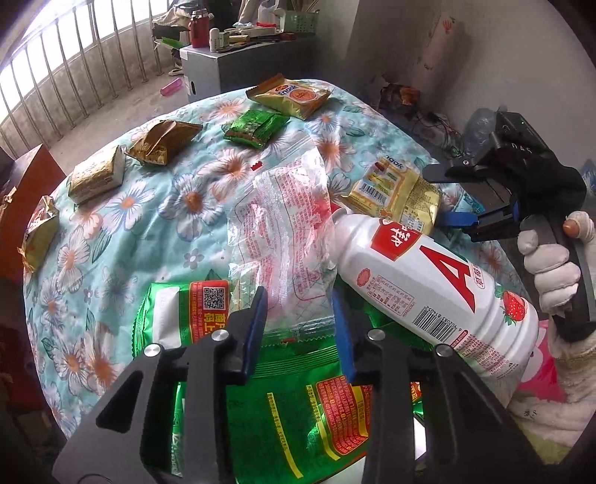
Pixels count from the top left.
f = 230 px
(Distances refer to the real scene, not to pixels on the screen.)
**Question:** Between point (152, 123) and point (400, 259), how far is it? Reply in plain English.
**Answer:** Estimated: 337 mm.

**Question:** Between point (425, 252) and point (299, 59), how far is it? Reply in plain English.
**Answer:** Estimated: 1141 mm.

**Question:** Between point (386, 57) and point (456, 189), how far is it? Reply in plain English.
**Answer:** Estimated: 1453 mm.

